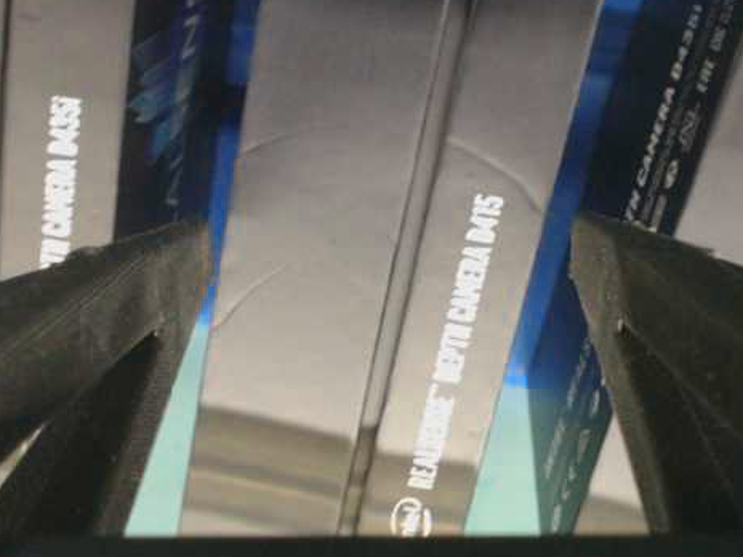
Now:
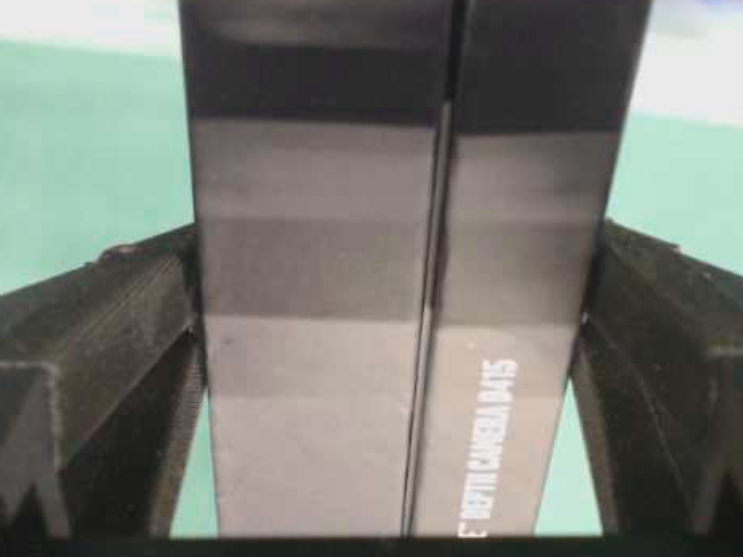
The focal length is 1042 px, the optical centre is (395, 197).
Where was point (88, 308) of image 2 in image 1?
on the gripper
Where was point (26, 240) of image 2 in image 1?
out of view
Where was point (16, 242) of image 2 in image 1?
out of view
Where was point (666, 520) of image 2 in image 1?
on the gripper
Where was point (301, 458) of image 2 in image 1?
out of view
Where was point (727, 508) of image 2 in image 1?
on the gripper
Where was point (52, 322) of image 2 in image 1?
on the gripper
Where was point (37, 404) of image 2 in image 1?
on the gripper
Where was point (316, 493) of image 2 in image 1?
out of view
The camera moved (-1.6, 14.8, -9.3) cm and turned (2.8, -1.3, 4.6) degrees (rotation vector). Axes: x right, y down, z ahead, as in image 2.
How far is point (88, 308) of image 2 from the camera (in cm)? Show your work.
Match in image 1: it moves with the camera, so can't triangulate
Depth ≈ 11.2 cm
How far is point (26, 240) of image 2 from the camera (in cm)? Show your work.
Match in image 1: out of view, so can't triangulate
Depth ≈ 44.5 cm
